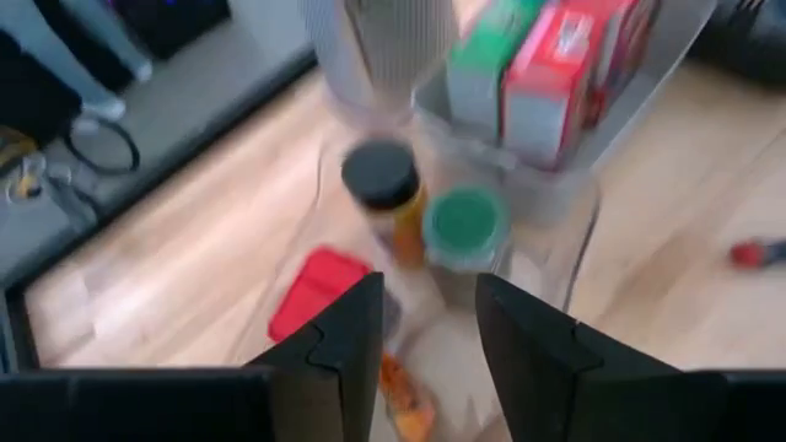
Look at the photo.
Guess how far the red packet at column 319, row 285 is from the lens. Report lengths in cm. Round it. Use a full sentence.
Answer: The red packet at column 319, row 285 lies at roughly 24 cm from the camera.
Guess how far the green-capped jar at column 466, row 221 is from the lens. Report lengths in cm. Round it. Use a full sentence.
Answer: The green-capped jar at column 466, row 221 lies at roughly 21 cm from the camera.
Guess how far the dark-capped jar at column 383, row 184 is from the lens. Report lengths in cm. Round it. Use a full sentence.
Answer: The dark-capped jar at column 383, row 184 lies at roughly 23 cm from the camera.
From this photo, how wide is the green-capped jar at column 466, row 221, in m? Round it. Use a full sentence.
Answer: The green-capped jar at column 466, row 221 has a width of 0.05 m.
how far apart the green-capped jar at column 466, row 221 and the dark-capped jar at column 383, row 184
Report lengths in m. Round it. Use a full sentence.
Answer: The 3D distance between the green-capped jar at column 466, row 221 and the dark-capped jar at column 383, row 184 comes to 0.05 m.
